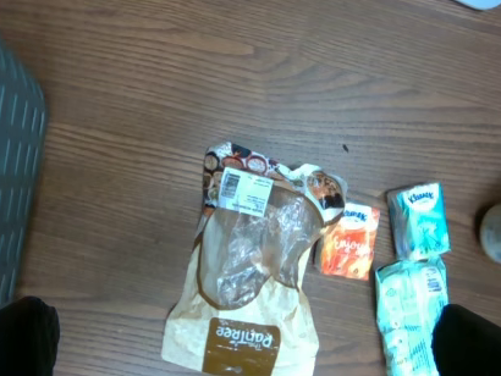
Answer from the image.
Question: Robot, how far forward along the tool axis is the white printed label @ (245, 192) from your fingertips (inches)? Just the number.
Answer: 10.4

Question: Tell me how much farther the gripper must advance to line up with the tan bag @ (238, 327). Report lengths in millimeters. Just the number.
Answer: 205

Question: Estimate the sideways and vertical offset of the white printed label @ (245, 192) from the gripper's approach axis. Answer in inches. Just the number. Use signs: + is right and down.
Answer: [0.1, 4.0]

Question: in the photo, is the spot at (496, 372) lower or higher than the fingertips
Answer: lower

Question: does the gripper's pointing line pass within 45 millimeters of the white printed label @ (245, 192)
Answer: no

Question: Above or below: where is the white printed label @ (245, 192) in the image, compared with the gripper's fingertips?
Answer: above

